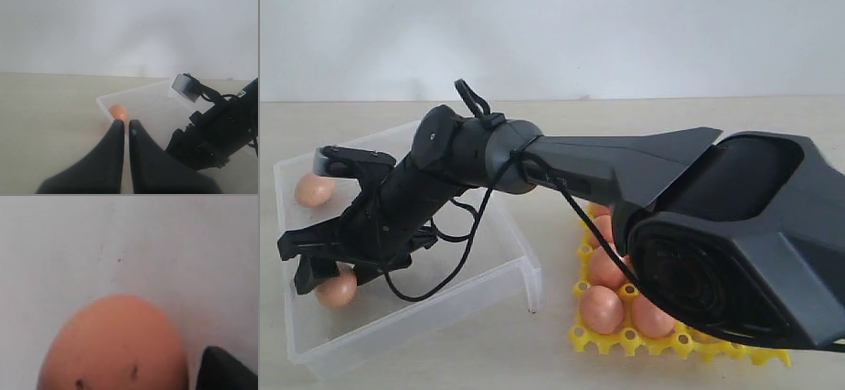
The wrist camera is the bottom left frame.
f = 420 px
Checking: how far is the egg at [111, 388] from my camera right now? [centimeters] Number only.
9.9
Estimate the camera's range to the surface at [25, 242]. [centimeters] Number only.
18.5
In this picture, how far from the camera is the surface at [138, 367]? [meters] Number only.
0.102
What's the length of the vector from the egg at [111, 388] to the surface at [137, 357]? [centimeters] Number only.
0.9
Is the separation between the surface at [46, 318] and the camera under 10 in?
Yes.
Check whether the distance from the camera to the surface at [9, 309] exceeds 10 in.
No.
